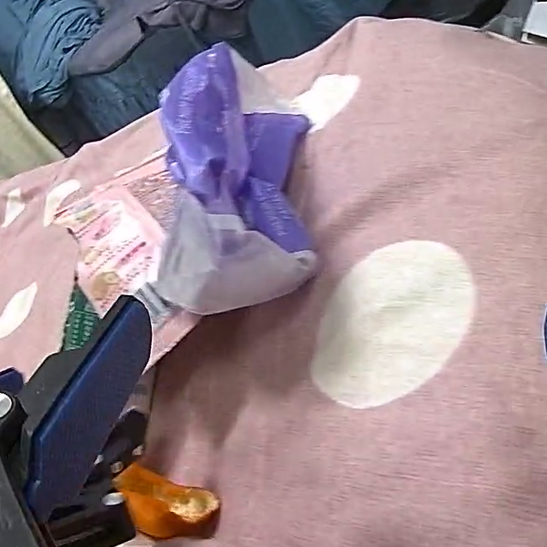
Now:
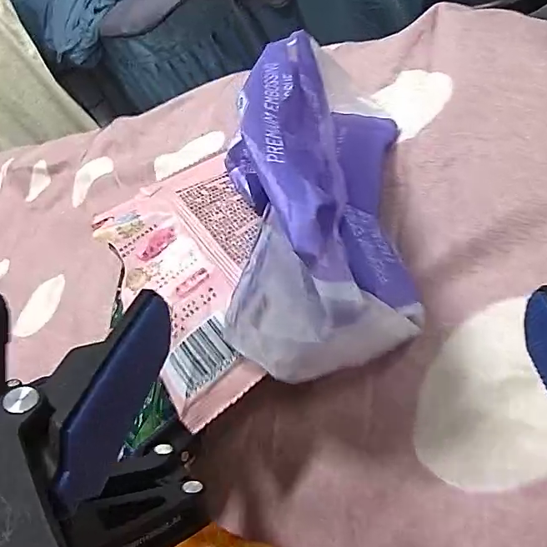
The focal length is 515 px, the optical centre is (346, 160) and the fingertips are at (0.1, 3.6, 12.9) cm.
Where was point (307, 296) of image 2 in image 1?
[207, 235]
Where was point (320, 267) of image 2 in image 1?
[209, 202]
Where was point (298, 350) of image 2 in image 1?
[203, 281]
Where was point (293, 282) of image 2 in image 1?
[198, 227]
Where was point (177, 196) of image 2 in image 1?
[125, 188]
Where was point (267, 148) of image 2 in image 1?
[178, 124]
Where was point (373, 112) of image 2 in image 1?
[289, 111]
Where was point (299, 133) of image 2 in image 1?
[212, 120]
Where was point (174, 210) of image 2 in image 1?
[122, 199]
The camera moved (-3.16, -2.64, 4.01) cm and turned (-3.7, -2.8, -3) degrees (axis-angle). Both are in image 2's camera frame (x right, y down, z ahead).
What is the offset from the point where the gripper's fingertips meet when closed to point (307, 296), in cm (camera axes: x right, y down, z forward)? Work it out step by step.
Match in image 1: (207, 235)
Lens distortion: small
Without the rotation = (207, 235) rotated by (3.7, 2.8, 3) degrees = (232, 194)
Parallax in y = 194 - 296 = -102 px
Pixels from centre = 194 - 160 = 34 px
Depth = (focal length * move down - pixels from centre * move ahead) / parallax = (515 * (-2.64) - 34 * 4.01) / (-102) = (-1359.6 - 136.34) / (-102) = -1495.94 / (-102) = 14.7 cm
Right of the camera = (x - centre x) * depth / focal length = (307 - 346) * 14.7 / 515 = -1.1 cm
Down from the camera = (y - centre y) * depth / focal length = (296 - 160) * 14.7 / 515 = 3.9 cm
Offset = (right, down, depth) - fingertips = (-1.1, 3.9, 14.7) - (0.1, 3.6, 12.9) = (-1.2, 0.3, 1.8) cm
If I closed now, would that point be between the fingertips? no
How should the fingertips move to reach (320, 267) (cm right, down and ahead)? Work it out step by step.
Match in image 1: (209, 202)
Lens distortion: small
Without the rotation = (209, 202) rotated by (3.7, 2.8, 3) degrees = (235, 162)
Parallax in y = 162 - 267 = -105 px
Pixels from centre = 162 - 160 = 2 px
Depth = (focal length * move down - pixels from centre * move ahead) / parallax = (515 * (-2.64) - 2 * 4.01) / (-105) = (-1359.6 - 8.02) / (-105) = -1367.62 / (-105) = 13.0 cm
Right of the camera = (x - centre x) * depth / focal length = (320 - 346) * 13.0 / 515 = -0.7 cm
Down from the camera = (y - centre y) * depth / focal length = (267 - 160) * 13.0 / 515 = 2.7 cm
Offset = (right, down, depth) - fingertips = (-0.7, 2.7, 13.0) - (0.1, 3.6, 12.9) = (-0.8, -0.9, 0.1) cm
If I closed now, would that point be between the fingertips? yes
